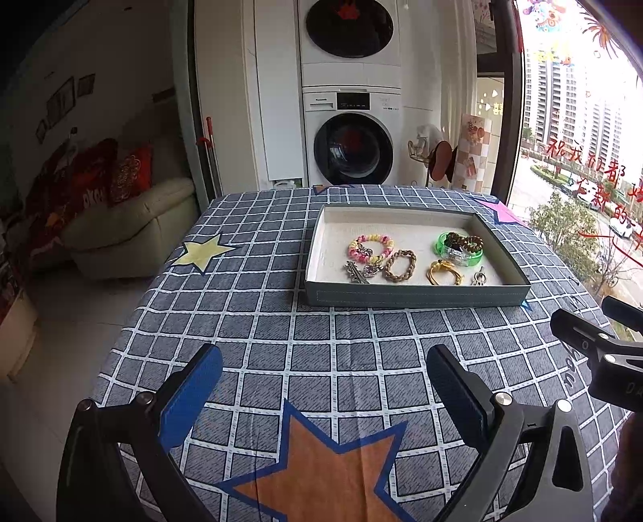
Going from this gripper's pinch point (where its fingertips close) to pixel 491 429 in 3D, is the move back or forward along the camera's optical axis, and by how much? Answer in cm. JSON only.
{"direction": "back", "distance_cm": 7.8}

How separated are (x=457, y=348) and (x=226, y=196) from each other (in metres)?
0.588

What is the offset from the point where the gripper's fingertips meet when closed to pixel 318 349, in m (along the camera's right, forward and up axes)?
(-0.005, 0.104, -0.039)

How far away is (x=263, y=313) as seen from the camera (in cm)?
27.5

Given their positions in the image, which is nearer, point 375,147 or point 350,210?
point 350,210

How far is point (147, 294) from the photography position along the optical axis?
30.0 centimetres

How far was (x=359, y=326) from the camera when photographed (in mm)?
255

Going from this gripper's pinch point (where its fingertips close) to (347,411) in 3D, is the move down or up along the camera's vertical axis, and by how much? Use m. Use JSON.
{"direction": "down", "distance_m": 0.079}

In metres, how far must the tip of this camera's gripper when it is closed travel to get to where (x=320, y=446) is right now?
0.103

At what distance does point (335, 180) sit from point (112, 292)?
1568 mm

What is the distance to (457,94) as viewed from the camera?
39.33 inches

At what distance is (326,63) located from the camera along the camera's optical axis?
1.028m

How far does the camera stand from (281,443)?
16.1cm

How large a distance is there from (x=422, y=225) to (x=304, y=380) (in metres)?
0.336

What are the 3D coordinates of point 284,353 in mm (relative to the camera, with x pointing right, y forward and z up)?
(-38, 231, -77)

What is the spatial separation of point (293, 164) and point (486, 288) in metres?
1.464

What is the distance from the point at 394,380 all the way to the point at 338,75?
150.9cm

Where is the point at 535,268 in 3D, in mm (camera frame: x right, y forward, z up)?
(360, 308, 10)

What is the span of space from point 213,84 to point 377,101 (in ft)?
3.003

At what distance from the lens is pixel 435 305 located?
0.263 metres

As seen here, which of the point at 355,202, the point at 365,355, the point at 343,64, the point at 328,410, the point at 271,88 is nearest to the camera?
the point at 328,410

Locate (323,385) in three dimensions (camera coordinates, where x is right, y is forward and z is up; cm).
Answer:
(-0.1, 20.2, -9.7)

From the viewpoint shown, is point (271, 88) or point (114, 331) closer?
point (114, 331)

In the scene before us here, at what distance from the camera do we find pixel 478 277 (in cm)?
29.3

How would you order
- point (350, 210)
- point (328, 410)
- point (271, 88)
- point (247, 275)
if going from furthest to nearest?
point (271, 88), point (350, 210), point (247, 275), point (328, 410)

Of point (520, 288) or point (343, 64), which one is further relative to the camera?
point (343, 64)

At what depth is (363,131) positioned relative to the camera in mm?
1190
